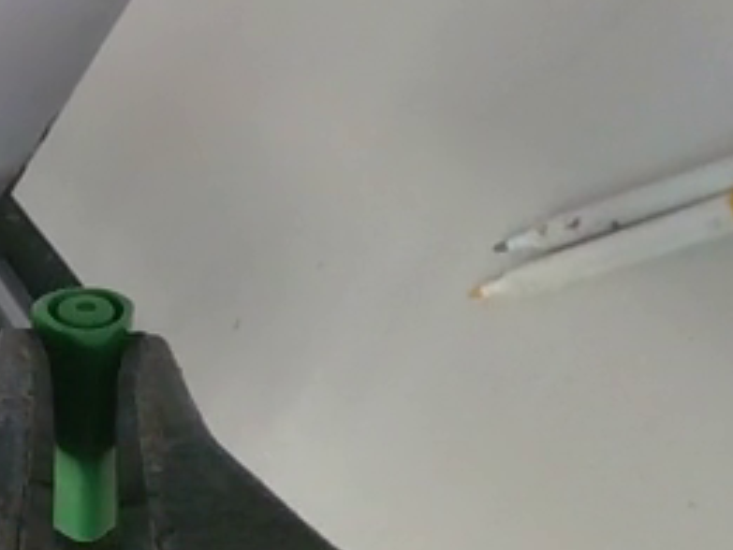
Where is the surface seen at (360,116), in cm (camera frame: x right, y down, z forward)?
(-0.5, -7.3, 56.9)

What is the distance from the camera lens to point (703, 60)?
47.1 cm

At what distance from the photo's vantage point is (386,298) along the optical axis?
529 millimetres

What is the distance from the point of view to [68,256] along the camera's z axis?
67.9 centimetres

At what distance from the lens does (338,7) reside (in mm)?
599

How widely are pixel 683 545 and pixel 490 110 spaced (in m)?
0.191

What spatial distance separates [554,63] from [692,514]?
7.29 inches

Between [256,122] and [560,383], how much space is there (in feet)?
0.730

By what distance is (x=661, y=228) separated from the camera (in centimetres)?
45.4

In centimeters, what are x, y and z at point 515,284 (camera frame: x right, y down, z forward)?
(5.4, 0.3, 48.6)

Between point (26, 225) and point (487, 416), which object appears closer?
point (487, 416)

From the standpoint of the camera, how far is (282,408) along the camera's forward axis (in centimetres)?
54.7

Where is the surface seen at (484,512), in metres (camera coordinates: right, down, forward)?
(0.040, 0.087, 0.471)

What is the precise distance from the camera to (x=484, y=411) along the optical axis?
484mm

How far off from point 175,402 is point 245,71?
0.525 meters

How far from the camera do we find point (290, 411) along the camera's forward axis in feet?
1.783

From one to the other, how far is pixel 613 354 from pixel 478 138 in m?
0.114

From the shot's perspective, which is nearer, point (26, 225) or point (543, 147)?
point (543, 147)

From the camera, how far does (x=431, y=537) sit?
1.579 feet

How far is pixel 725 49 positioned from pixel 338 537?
23.8 cm
